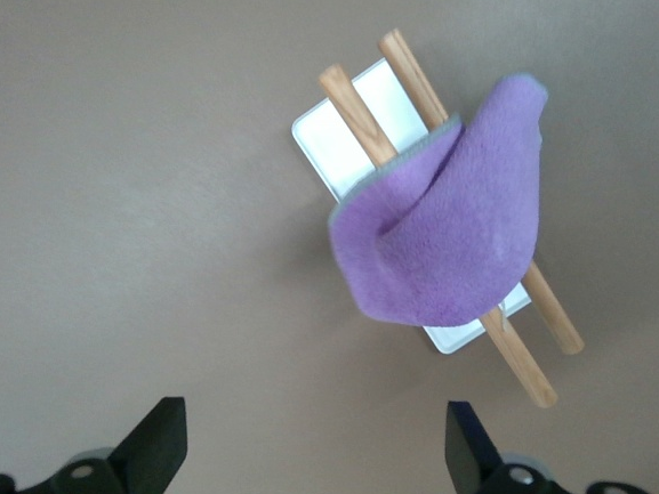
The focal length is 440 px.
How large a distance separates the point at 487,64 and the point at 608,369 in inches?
11.93

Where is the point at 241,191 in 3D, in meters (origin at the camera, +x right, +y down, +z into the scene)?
(-0.072, -0.046, 0.369)

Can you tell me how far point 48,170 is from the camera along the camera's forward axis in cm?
36.2

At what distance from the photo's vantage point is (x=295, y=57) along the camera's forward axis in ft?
1.153

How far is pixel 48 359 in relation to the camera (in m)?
0.390

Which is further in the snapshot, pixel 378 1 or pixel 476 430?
pixel 378 1

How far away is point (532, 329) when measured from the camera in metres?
0.398

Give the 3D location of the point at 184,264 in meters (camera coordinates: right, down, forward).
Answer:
(-0.122, 0.015, 0.379)

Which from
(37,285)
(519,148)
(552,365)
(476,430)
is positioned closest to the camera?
(476,430)

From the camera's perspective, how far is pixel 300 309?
0.388 meters

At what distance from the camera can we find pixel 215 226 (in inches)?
14.71

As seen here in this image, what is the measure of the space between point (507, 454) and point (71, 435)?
0.412 metres

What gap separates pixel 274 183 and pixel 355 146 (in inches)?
2.86

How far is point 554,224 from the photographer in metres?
0.381

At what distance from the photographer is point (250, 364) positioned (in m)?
0.396

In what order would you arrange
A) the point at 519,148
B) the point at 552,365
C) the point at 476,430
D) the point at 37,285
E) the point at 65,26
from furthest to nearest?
the point at 552,365 → the point at 37,285 → the point at 65,26 → the point at 519,148 → the point at 476,430

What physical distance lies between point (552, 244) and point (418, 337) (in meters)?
0.144

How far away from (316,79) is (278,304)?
0.620 ft

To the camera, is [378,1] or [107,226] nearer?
[378,1]

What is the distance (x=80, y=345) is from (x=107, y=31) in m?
0.258

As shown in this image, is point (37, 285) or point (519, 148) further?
point (37, 285)

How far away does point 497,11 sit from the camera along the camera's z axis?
1.143ft

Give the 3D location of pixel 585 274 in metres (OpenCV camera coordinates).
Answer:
(0.232, 0.025, 0.390)
